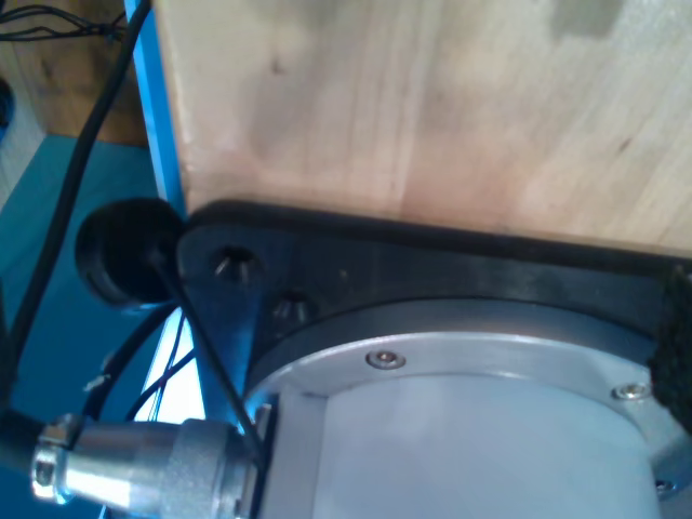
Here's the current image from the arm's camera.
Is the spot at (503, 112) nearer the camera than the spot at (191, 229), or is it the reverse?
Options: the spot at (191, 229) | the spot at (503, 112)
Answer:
the spot at (503, 112)
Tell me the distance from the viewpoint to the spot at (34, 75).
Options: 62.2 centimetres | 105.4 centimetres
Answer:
105.4 centimetres
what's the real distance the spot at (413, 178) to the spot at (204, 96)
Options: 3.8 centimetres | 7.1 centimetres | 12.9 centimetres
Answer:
3.8 centimetres
